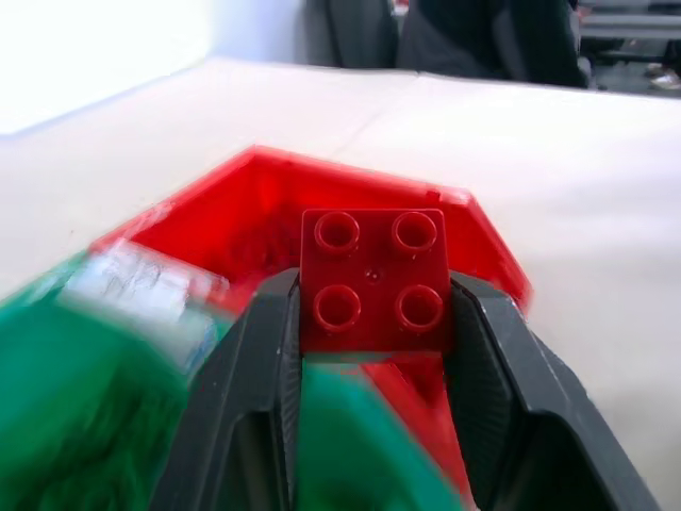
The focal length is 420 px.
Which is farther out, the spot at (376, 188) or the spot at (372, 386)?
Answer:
spot at (376, 188)
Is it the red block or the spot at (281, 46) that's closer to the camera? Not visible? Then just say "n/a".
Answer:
red block
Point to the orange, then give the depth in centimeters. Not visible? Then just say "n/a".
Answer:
n/a
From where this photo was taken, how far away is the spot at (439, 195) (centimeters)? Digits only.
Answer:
21.7
